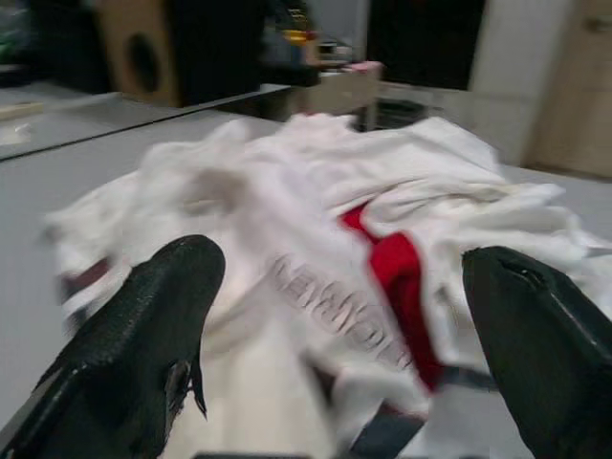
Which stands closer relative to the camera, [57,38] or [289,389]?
[289,389]

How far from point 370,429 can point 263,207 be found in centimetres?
12.9

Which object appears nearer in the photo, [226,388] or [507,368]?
[507,368]

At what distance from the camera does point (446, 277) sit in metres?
0.208

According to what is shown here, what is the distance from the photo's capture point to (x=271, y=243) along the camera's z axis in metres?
0.207

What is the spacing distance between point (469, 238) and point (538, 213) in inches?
1.98

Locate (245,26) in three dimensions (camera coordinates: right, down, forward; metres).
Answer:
(-0.137, -0.442, 0.837)

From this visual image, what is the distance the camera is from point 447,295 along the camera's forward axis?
0.670 feet

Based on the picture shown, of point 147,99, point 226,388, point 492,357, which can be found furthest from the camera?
point 147,99

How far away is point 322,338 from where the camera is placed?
0.175 meters

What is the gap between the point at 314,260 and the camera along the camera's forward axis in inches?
7.80

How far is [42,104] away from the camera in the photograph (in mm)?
775

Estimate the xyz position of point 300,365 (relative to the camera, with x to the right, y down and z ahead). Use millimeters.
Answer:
(-3, 56, 160)

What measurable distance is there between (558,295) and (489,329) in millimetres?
22

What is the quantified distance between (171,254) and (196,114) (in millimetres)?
742

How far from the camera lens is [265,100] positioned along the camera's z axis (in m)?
0.948

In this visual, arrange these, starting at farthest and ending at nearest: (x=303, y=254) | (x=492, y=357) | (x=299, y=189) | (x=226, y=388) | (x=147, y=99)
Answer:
(x=147, y=99) > (x=299, y=189) > (x=303, y=254) > (x=226, y=388) > (x=492, y=357)

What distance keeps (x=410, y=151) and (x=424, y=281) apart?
0.138 m

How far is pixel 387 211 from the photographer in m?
0.264

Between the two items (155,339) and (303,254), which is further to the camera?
(303,254)

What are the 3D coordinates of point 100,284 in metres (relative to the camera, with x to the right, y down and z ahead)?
(-0.150, 0.039, 0.280)

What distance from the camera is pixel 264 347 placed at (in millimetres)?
163

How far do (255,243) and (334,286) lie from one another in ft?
0.163
